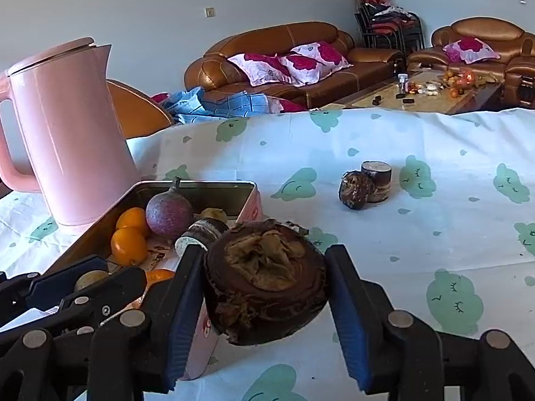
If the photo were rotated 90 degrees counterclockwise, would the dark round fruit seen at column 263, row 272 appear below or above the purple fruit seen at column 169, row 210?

Above

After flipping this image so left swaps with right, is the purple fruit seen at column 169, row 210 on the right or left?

Right

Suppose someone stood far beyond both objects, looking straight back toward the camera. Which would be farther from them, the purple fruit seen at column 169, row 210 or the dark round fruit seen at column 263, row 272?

The dark round fruit

